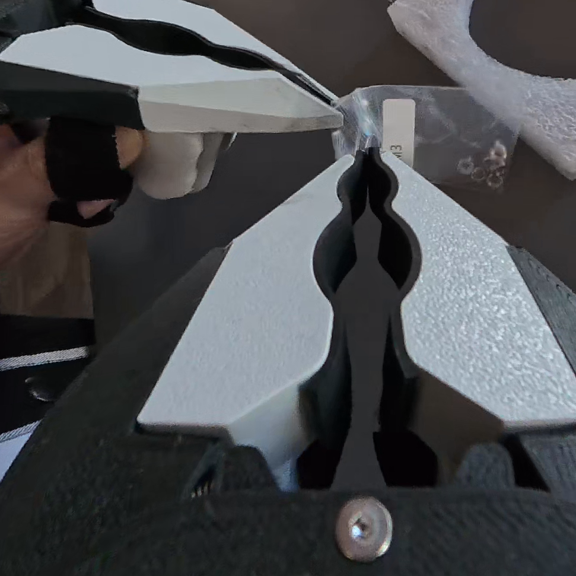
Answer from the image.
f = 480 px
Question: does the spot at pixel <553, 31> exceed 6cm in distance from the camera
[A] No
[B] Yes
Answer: B

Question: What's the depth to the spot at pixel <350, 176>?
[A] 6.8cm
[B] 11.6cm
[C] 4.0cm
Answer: B

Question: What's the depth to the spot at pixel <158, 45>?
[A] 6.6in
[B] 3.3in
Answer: A

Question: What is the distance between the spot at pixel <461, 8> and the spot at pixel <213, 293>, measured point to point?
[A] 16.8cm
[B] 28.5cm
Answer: A

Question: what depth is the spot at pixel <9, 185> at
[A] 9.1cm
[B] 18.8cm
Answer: B

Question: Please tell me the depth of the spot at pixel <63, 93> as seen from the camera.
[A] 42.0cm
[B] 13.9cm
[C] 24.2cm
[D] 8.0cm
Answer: B

